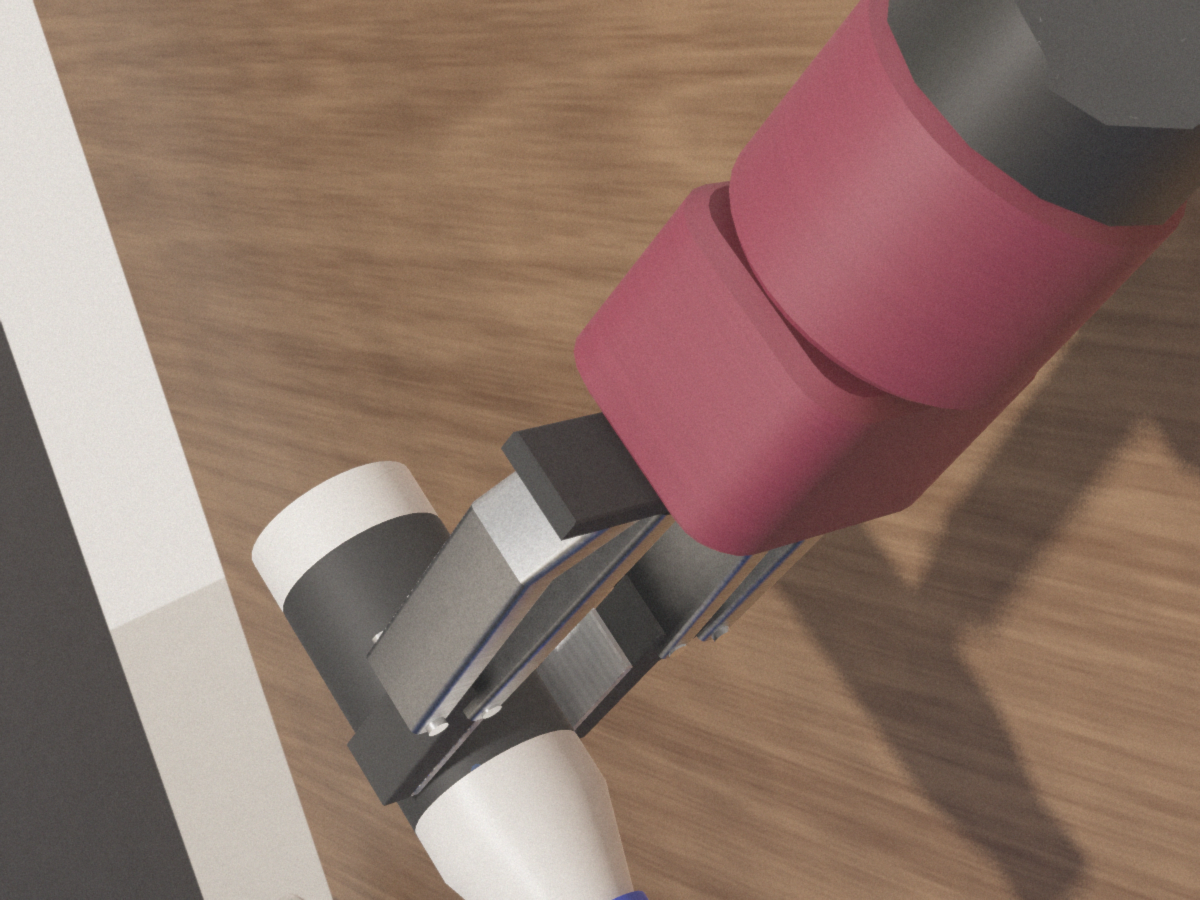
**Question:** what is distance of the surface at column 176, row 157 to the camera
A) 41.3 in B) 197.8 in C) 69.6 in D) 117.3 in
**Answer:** A

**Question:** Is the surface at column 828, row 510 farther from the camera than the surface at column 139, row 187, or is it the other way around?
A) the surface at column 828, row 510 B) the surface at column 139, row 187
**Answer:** B

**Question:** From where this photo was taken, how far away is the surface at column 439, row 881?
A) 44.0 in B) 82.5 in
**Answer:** A

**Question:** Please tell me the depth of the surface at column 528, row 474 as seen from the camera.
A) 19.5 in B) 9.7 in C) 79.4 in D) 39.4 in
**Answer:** A

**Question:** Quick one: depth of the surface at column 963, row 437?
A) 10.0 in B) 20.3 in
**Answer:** B

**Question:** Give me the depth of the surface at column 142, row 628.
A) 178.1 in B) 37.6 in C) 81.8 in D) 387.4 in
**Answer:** A

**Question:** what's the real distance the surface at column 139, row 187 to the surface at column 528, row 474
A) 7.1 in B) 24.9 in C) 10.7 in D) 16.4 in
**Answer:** B

